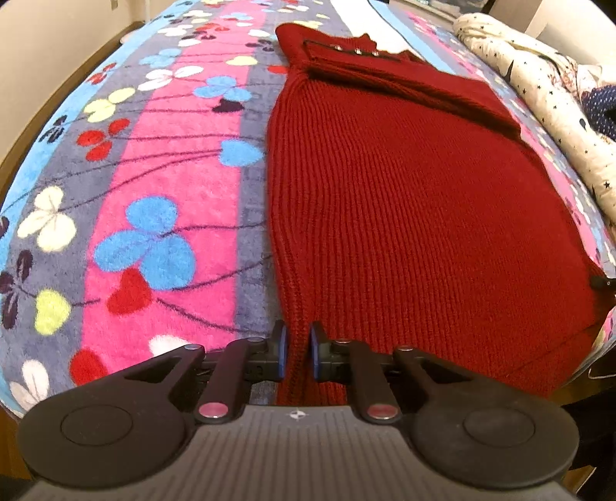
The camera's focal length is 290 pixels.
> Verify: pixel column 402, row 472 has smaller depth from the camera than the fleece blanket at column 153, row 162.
yes
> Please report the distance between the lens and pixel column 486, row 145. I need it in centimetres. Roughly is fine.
33 centimetres
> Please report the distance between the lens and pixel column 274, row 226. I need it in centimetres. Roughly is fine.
19 centimetres
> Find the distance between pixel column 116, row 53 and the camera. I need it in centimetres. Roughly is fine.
32 centimetres
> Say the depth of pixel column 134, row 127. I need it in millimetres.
227 millimetres
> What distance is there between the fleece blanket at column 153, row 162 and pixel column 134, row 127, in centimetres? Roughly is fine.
7 centimetres
